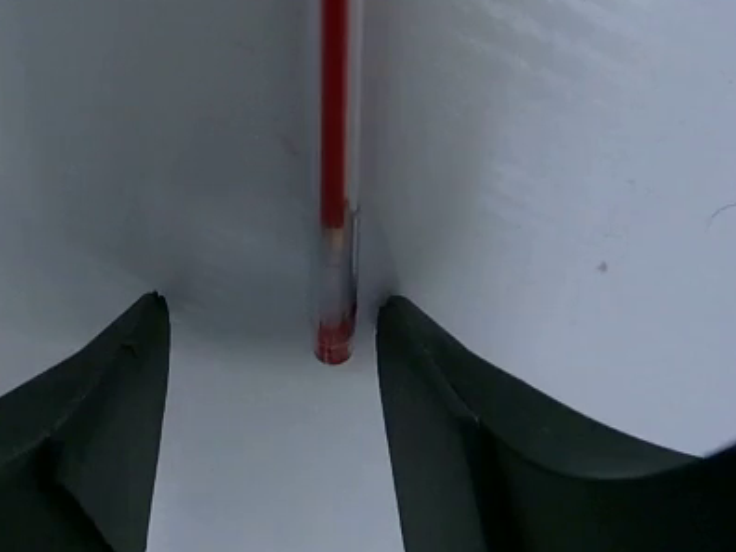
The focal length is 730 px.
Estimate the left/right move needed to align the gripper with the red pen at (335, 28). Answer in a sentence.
In the left-right direction, the red pen at (335, 28) is displaced from the claw by 1.0 cm right.
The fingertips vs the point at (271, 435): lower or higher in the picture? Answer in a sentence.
The fingertips are higher in the picture.
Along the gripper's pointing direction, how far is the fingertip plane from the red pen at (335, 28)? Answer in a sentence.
Moving straight along its axis, the tool tip reaches the level of the red pen at (335, 28) after 1.0 cm.
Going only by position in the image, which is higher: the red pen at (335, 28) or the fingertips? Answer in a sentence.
In the image, the red pen at (335, 28) appears higher than the fingertips.
